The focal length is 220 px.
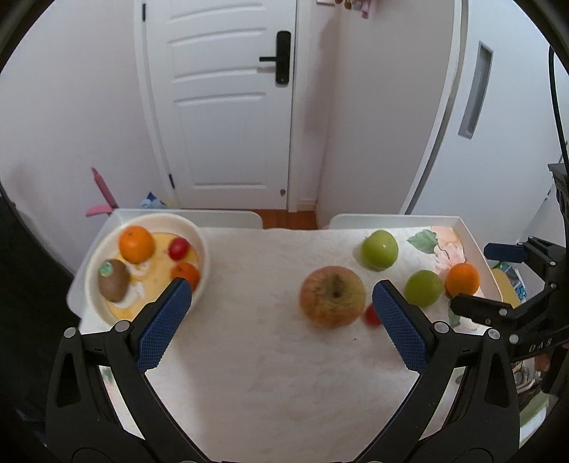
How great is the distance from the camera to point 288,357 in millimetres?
202

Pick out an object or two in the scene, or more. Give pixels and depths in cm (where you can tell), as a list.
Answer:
- red fruit [179,248]: 27.2 cm
- table [270,356]: 20.3 cm
- big apple [333,296]: 20.2 cm
- kiwi [113,280]: 20.9 cm
- bowl [203,246]: 27.2 cm
- small orange [186,275]

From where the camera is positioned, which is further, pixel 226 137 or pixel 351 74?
pixel 226 137

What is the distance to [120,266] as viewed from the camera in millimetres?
231

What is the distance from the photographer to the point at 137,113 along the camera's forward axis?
0.858 m

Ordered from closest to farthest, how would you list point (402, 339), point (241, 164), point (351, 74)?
1. point (402, 339)
2. point (351, 74)
3. point (241, 164)

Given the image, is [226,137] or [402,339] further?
[226,137]

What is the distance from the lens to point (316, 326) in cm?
23.1

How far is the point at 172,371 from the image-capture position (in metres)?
0.176

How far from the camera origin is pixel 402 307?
0.247 ft

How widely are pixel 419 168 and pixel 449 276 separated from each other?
20.1 cm

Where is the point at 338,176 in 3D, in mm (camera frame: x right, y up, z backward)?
(238, 179, -911)

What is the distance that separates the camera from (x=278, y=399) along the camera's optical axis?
0.166 m

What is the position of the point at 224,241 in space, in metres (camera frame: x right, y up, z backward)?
(-0.087, -0.035, -0.316)

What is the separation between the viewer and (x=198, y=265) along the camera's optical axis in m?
0.277

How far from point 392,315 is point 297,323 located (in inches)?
6.92

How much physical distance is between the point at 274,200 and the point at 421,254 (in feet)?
3.787

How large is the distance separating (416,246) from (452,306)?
0.231 meters
